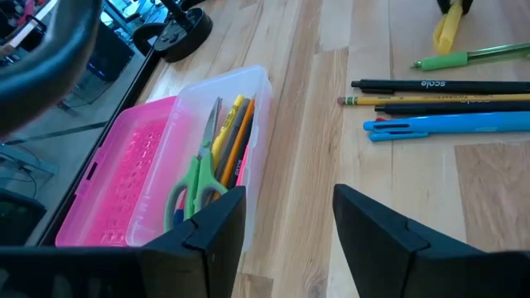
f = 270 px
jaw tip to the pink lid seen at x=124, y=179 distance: 0.35 metres
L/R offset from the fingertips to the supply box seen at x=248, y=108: 0.03 metres left
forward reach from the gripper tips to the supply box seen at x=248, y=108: 0.23 metres
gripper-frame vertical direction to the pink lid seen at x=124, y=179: down
